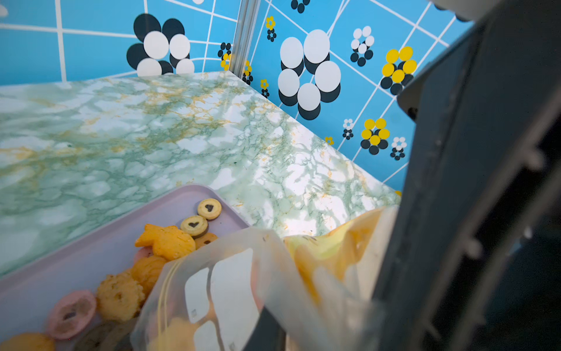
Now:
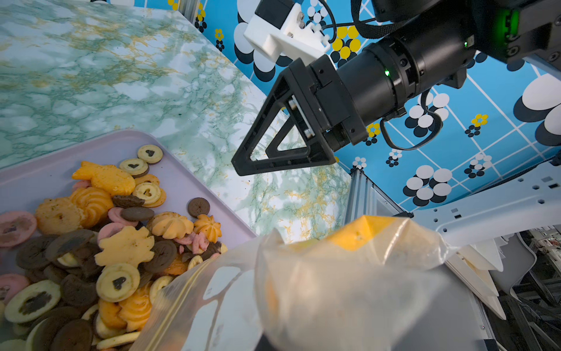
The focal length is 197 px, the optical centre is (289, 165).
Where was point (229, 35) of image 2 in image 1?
[273, 83]
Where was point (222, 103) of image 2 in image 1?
[273, 146]
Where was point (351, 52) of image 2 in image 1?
[406, 74]
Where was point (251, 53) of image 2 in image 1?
[294, 96]
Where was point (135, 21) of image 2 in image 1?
[195, 84]
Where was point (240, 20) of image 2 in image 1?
[283, 67]
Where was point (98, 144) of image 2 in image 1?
[161, 202]
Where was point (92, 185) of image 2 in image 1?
[153, 253]
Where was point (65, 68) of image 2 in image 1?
[138, 132]
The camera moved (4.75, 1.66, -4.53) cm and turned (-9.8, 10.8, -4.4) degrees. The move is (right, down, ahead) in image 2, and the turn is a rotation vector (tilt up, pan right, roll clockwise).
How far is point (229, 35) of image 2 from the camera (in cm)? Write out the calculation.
In image 1: (273, 83)
Lens distortion: small, but non-square pixels can throw off triangulation
Depth: about 62.7 cm
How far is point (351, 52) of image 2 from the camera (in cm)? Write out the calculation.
In image 1: (406, 74)
Lens distortion: small, but non-square pixels can throw off triangulation
Depth: about 53.1 cm
